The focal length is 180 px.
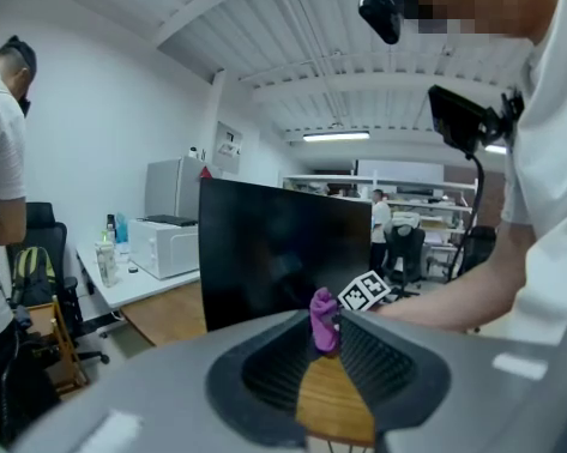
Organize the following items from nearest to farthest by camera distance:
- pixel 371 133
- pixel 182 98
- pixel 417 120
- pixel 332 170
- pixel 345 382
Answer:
pixel 345 382, pixel 182 98, pixel 417 120, pixel 371 133, pixel 332 170

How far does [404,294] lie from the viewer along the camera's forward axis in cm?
177.6

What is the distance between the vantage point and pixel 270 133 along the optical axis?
3082mm

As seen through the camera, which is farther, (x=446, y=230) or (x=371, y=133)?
(x=371, y=133)

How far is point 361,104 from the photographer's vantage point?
222.9 cm

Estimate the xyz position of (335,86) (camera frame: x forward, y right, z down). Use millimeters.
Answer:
(1741, 548, -1637)

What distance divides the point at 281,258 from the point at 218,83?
95.65 inches

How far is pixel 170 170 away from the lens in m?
1.336

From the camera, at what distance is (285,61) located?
1.634 metres

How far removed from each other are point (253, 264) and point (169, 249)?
0.677 metres

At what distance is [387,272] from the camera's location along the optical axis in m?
1.866

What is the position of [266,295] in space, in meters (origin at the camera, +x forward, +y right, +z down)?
(0.388, -0.039, 0.151)

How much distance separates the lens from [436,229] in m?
2.301

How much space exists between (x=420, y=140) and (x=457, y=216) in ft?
5.134

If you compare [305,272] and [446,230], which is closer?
[305,272]

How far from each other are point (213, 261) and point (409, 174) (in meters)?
4.793

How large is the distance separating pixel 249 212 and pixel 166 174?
1.403 metres

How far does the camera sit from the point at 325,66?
1.596 metres

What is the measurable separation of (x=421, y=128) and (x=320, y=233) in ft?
11.341

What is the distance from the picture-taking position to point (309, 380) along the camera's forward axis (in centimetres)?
37.4

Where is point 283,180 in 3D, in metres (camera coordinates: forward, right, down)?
(3.518, -0.010, -0.907)

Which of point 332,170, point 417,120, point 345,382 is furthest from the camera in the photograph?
point 332,170
